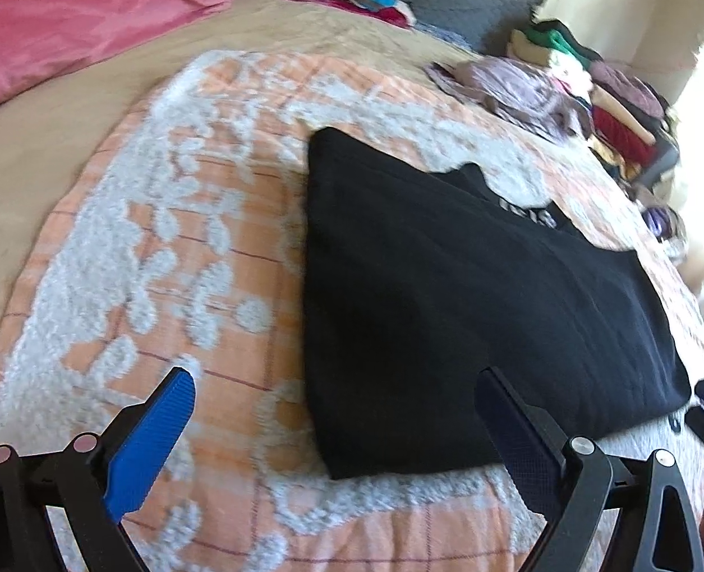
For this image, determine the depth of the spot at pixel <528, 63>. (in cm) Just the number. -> 132.7
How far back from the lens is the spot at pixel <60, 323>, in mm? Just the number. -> 125
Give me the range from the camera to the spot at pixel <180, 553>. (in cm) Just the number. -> 8.8
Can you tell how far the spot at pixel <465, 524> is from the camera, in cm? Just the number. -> 13.1
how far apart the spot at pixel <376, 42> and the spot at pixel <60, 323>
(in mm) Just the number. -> 951
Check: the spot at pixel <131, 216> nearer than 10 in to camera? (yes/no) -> yes
